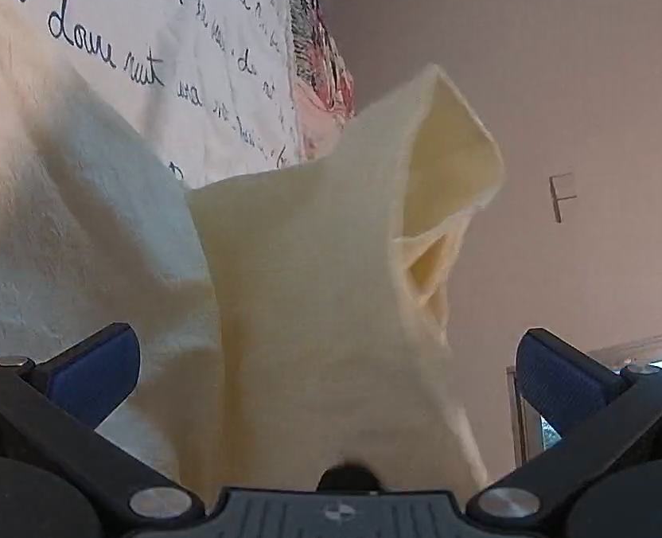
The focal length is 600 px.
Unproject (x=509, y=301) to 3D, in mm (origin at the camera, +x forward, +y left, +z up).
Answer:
(2045, -632, -124)

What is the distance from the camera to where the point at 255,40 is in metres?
0.459

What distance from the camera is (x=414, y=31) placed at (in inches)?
81.03

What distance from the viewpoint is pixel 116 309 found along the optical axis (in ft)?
0.571

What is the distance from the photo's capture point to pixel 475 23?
202.0 centimetres

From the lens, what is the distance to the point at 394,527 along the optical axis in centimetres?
6.2

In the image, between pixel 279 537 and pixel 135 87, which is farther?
pixel 135 87

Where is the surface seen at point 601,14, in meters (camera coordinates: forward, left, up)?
(1.951, -1.044, 0.949)

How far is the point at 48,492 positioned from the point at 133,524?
0.036 feet

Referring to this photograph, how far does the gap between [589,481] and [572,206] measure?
2.118 metres

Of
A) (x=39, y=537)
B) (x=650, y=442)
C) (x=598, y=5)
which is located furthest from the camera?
(x=598, y=5)

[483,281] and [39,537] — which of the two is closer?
[39,537]

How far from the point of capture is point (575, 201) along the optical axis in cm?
199.9

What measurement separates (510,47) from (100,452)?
221.2cm

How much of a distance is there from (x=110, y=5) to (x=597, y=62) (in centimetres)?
216.4

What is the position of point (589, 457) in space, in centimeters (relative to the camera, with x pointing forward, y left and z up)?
(7.3, -3.5, -2.7)

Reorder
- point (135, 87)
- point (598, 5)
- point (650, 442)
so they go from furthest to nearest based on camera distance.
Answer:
point (598, 5) → point (135, 87) → point (650, 442)

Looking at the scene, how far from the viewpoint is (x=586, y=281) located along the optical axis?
78.88 inches

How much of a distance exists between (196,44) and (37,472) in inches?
11.75

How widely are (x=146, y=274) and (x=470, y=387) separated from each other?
79.69 inches

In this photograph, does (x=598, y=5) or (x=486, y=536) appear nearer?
(x=486, y=536)

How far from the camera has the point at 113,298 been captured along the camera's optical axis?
174 millimetres

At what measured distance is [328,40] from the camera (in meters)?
1.249
